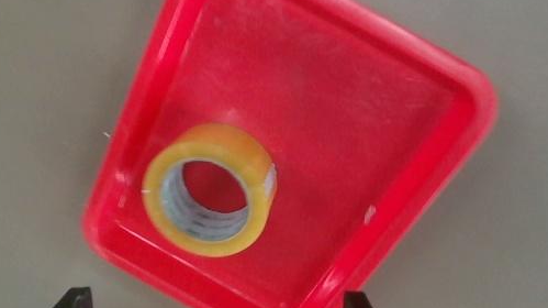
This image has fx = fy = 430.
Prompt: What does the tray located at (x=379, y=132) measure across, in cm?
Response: 26.6 centimetres

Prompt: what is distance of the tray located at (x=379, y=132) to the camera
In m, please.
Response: 0.361 metres

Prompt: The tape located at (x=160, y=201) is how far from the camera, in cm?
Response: 38.0 centimetres

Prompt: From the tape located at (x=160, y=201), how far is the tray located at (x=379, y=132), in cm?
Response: 20.0 centimetres

